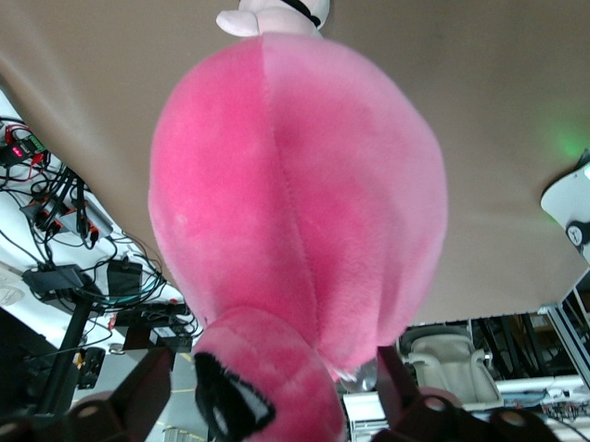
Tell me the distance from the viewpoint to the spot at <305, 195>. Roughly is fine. About 15 cm
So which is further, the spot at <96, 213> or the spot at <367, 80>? The spot at <96, 213>
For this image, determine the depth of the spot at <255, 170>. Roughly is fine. About 15 cm
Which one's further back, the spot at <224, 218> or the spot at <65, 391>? The spot at <65, 391>
